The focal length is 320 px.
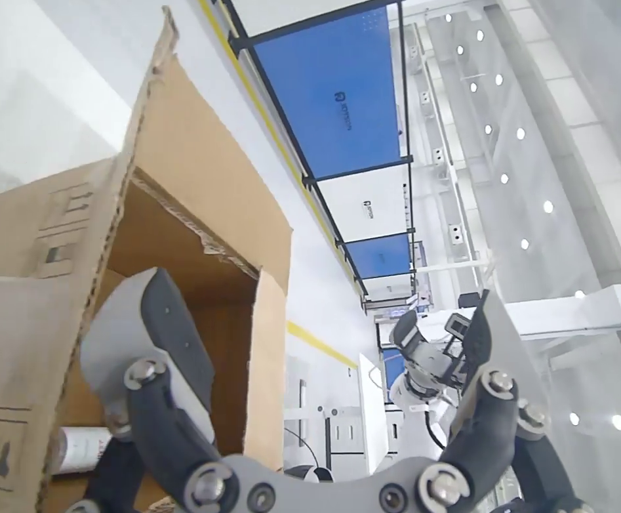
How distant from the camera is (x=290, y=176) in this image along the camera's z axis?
3.149m

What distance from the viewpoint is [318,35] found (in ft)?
7.299

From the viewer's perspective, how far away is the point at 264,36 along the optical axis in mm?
2254

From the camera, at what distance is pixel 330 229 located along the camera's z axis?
4.334 m

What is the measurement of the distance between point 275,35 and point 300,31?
0.579 feet

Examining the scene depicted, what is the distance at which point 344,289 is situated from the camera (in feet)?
15.724

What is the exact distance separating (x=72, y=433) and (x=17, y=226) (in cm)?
18.7

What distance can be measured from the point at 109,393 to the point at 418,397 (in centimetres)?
51.6

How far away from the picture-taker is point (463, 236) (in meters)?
5.920

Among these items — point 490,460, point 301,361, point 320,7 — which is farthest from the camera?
point 301,361

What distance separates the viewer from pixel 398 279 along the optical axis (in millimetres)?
5392

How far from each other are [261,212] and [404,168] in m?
3.219

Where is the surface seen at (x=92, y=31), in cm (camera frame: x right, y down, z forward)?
(-79.1, -81.4, 116.0)

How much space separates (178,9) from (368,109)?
157.7 centimetres

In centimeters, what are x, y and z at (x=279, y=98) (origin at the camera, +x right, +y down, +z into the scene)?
(-25.4, -131.5, 268.4)

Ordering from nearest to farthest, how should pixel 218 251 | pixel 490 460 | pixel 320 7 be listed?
1. pixel 490 460
2. pixel 218 251
3. pixel 320 7

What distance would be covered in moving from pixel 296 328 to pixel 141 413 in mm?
2742

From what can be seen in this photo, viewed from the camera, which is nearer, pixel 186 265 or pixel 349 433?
pixel 186 265

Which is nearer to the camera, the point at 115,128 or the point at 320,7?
the point at 115,128

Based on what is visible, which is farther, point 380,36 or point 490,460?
point 380,36

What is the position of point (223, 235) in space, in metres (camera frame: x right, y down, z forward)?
(-0.091, -0.022, 0.337)

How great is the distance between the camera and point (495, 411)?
0.070m

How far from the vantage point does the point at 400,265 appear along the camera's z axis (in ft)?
16.542
